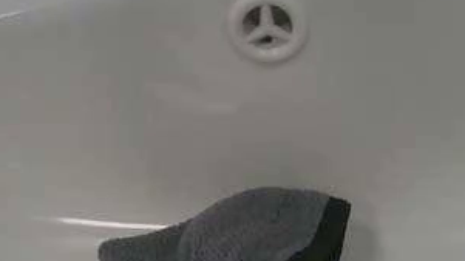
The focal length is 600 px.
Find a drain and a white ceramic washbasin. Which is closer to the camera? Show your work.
Drain: pixel (268, 23), depth ≈ 21.9 cm
White ceramic washbasin: pixel (30, 93), depth ≈ 25.3 cm
Depths: 21.9 < 25.3
Closer: drain
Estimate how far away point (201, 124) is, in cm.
24.9
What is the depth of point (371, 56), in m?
0.22
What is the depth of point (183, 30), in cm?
22.6
